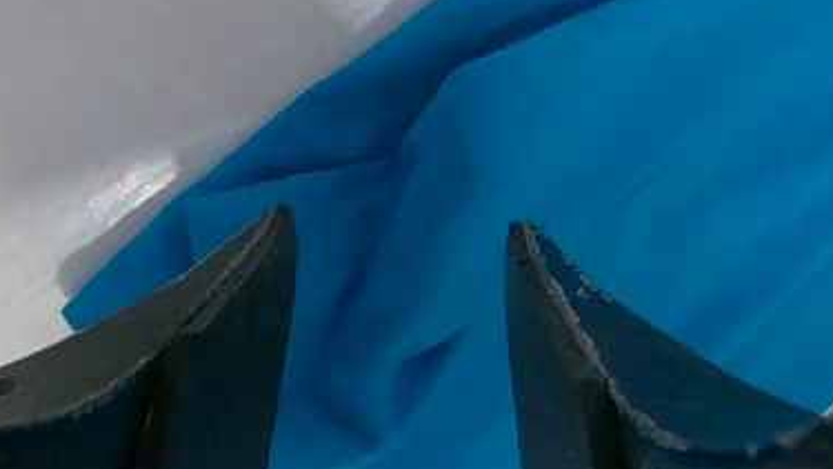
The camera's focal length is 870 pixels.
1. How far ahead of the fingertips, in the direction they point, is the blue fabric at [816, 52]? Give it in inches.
3 inches
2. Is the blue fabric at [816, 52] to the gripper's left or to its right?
right
